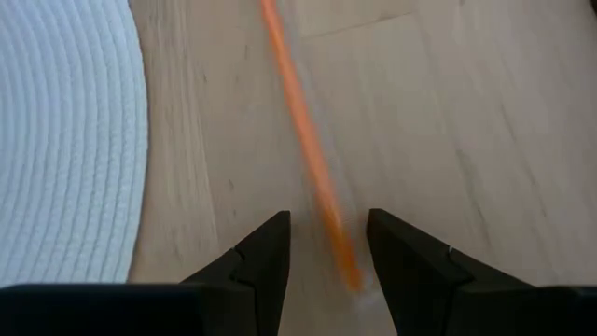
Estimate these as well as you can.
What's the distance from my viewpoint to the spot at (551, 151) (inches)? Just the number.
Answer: 4.3
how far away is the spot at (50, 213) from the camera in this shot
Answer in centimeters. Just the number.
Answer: 11.8
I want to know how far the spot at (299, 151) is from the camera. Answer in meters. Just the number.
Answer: 0.116
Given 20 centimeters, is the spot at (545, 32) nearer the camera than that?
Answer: yes
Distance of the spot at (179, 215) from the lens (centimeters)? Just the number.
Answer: 11.6
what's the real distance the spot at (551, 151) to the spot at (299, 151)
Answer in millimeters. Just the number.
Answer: 92
